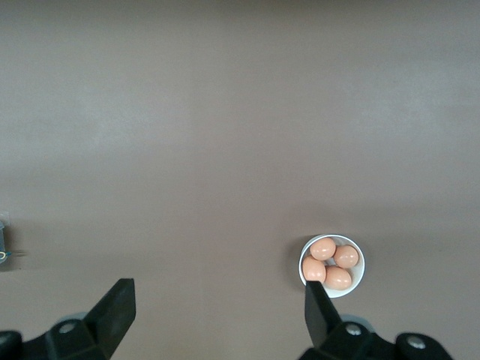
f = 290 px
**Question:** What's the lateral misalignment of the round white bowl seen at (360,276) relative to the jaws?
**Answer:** right by 9 in

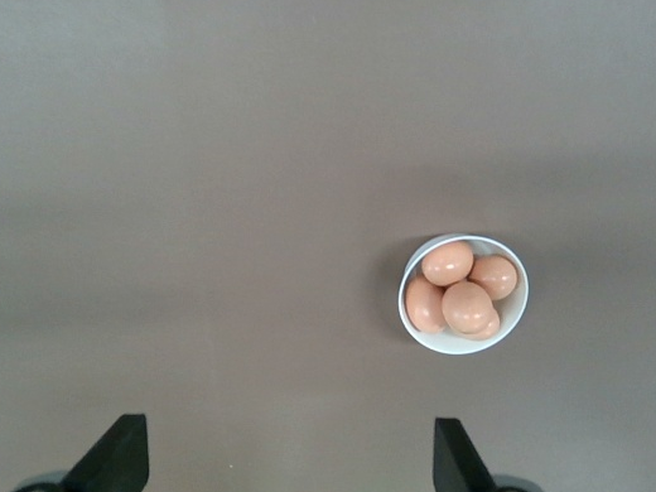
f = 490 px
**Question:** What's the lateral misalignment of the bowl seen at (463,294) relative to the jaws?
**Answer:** right by 5 in

